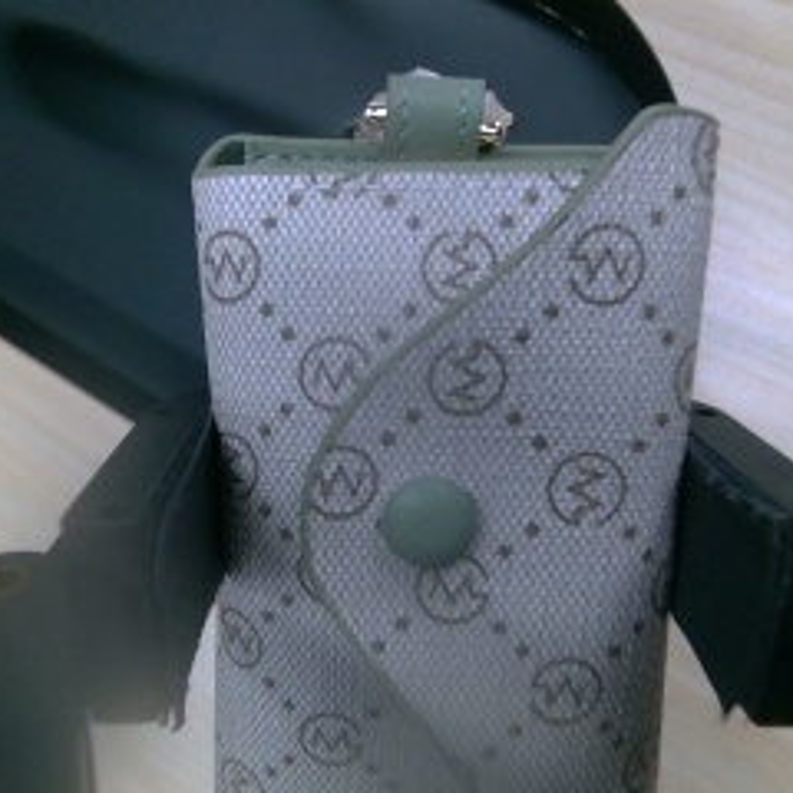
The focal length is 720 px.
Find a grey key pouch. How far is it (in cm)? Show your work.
Location: (454, 289)
Opposite edges: (223, 434), (685, 434)
Apparent span = 685 - 223 = 462 px
True span ≈ 5.2 cm
Distance = focal length · true span / apparent span = 720 · 5.2 / 462 = 8.1 cm
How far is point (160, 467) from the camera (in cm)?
7.7
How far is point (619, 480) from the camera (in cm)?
7.8
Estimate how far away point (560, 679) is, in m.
0.083
